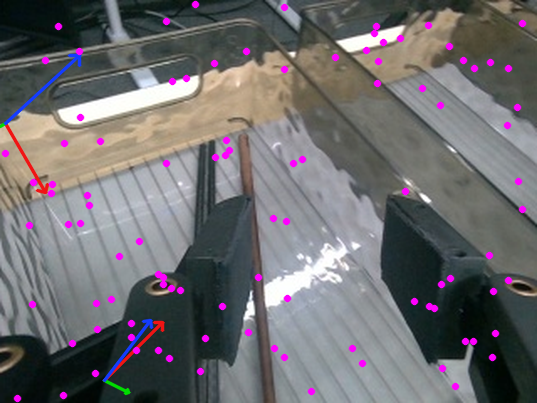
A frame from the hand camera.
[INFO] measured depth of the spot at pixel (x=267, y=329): 185 mm
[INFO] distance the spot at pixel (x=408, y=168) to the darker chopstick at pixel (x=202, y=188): 122 mm
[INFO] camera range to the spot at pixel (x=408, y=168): 195 mm
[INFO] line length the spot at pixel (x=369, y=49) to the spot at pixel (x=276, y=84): 121 mm
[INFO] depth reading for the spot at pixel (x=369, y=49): 295 mm
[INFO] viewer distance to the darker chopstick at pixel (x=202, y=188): 229 mm
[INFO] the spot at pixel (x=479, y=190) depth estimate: 162 mm
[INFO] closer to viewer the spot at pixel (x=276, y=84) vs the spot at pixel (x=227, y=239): The spot at pixel (x=227, y=239)
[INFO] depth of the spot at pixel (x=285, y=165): 245 mm
